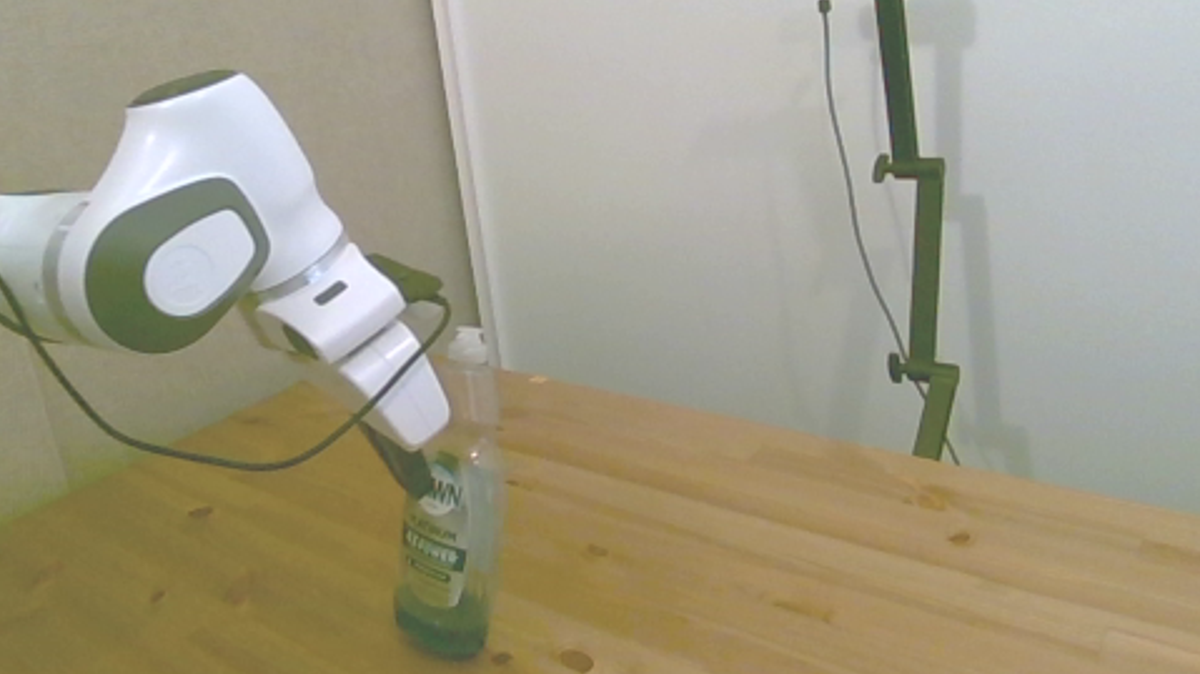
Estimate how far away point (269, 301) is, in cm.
61.7
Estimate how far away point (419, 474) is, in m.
0.727
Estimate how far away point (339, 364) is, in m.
0.600
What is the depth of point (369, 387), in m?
0.596
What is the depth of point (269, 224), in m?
0.596
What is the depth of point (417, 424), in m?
0.613
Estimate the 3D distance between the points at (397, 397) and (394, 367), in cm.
1.9
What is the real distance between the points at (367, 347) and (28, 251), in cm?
20.1
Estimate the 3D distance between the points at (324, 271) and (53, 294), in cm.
15.5
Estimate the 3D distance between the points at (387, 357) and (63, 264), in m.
0.188
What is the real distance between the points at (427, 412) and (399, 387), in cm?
2.6
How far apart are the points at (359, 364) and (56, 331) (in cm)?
17.5
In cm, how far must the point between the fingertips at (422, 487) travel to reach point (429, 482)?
1.2
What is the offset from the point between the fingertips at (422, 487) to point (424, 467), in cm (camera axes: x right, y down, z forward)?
0.4, -1.9, -1.6
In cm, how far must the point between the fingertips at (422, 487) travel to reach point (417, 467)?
2.9
